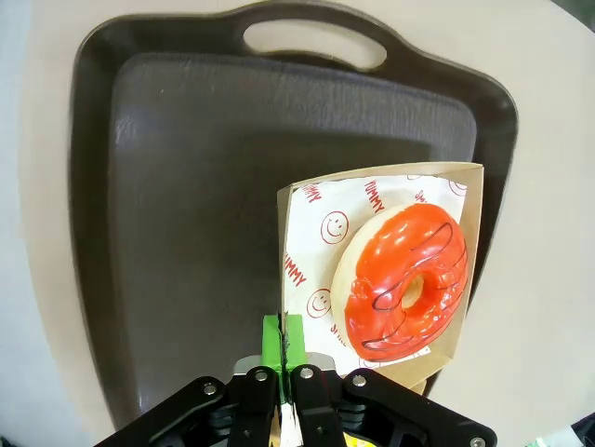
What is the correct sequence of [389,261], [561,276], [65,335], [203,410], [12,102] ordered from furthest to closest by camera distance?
[561,276] > [65,335] > [12,102] > [389,261] > [203,410]

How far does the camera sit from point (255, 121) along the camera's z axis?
20.4 cm

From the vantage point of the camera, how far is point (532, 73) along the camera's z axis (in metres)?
0.207

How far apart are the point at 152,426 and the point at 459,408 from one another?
38.0cm

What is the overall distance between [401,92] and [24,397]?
486 mm

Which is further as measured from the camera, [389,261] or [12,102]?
[12,102]

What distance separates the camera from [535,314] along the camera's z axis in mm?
290

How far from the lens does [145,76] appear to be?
186 millimetres

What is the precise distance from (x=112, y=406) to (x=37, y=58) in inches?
11.72

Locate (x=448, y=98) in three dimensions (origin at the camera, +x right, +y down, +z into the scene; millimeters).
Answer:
(109, -92, 205)

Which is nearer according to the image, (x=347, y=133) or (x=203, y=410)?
(x=203, y=410)

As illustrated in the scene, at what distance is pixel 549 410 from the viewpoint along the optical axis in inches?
14.97

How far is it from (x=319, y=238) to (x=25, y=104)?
0.752ft

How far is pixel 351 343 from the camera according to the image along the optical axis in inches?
6.49

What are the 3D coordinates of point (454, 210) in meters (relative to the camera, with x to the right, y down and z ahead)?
(0.093, -0.011, 0.178)

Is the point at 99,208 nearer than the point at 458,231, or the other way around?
the point at 458,231

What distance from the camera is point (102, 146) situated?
0.639ft

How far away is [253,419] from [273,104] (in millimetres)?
178

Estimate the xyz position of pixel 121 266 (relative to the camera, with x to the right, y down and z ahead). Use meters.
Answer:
(-0.125, 0.027, 0.226)

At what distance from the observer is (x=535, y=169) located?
234 millimetres

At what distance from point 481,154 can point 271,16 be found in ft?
0.557

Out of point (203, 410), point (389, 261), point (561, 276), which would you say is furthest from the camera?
point (561, 276)

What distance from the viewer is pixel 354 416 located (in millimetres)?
90
